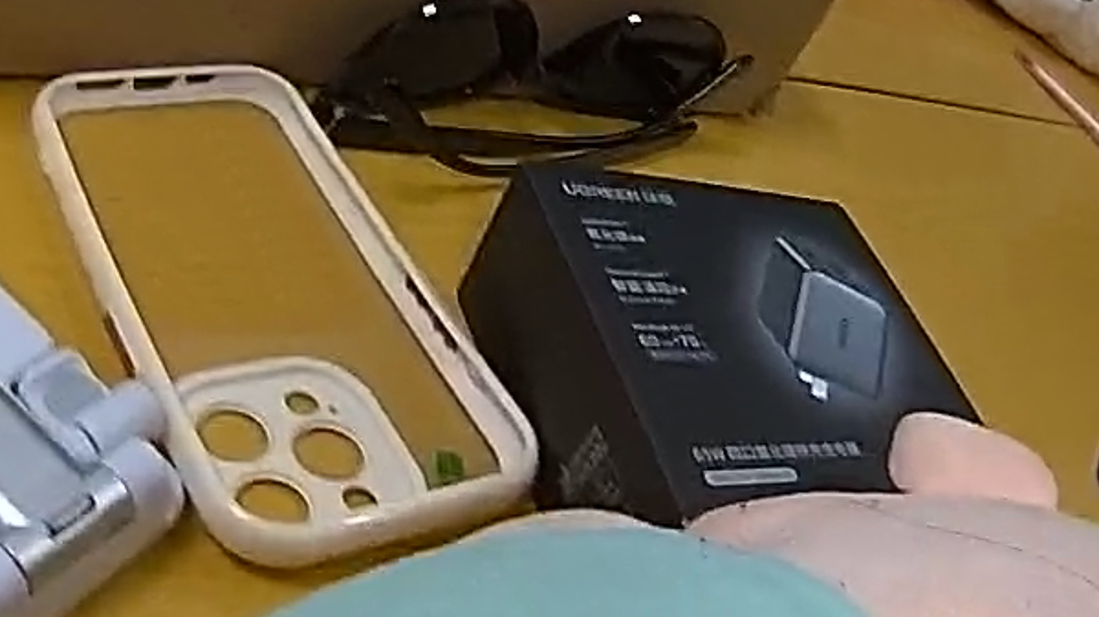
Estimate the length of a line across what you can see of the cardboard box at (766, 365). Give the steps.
True span: about 11.6 cm
Opposite edges: (467, 319), (965, 396)
Apparent span = sqrt((965 - 467)^2 + (396 - 319)^2) = 504 px
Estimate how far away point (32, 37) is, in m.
0.272
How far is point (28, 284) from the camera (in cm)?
23.4
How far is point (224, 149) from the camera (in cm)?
26.6
